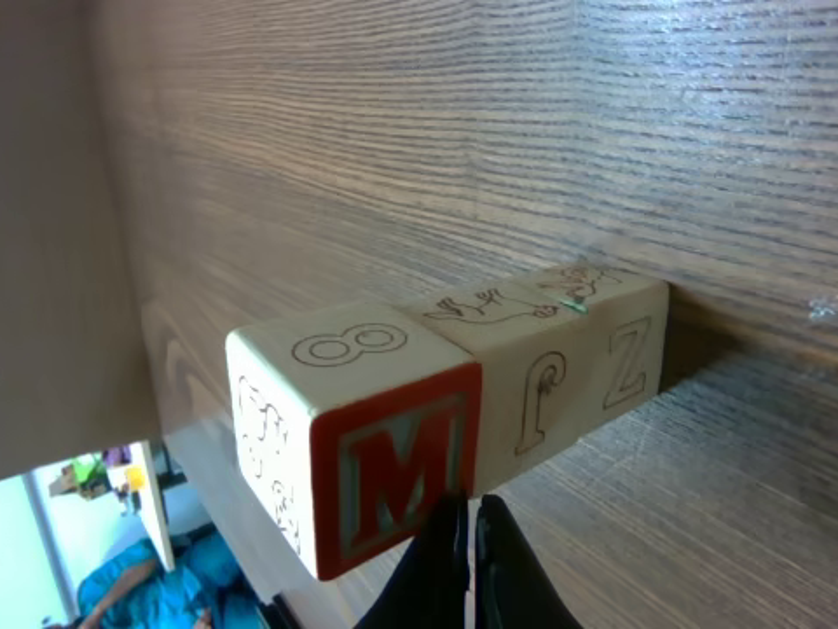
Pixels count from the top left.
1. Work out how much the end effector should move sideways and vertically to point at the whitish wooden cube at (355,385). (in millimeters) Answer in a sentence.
Depth aside, aligning with the whitish wooden cube at (355,385) needs a move of 16 mm left and 29 mm up.
